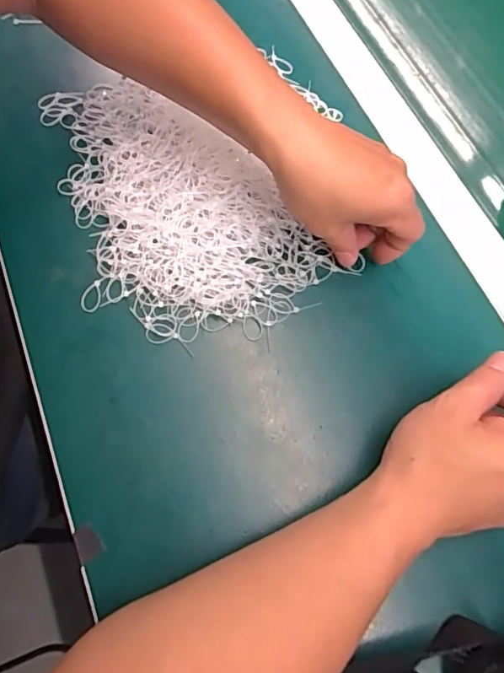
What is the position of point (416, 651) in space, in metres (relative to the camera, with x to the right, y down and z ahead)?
(0.093, 0.178, 0.345)

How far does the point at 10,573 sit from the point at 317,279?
2.143 feet

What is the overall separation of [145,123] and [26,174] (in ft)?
0.37

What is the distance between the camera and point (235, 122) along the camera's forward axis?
305 millimetres

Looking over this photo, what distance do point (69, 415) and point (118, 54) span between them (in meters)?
0.26

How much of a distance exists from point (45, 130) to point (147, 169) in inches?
4.49

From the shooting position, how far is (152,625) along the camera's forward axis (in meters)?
0.29

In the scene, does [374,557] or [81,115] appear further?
[81,115]

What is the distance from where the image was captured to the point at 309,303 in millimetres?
397

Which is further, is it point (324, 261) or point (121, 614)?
point (324, 261)

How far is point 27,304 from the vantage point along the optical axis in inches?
14.77

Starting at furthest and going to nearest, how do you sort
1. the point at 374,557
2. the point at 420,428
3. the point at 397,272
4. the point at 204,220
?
the point at 397,272
the point at 204,220
the point at 420,428
the point at 374,557

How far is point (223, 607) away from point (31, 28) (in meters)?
0.51

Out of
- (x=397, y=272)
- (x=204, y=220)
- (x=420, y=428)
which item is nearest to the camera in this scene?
(x=420, y=428)

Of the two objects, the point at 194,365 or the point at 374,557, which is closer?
the point at 374,557

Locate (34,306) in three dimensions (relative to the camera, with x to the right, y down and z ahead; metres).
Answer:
(-0.169, -0.027, 0.375)

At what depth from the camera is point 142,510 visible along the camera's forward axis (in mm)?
345

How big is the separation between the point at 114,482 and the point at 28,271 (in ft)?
0.56

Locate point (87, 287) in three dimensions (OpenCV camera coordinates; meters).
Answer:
(-0.130, -0.043, 0.380)

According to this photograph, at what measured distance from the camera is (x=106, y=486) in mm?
348

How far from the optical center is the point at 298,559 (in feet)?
0.99

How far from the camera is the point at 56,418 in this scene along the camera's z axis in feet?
1.16

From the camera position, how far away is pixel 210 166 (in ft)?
1.26
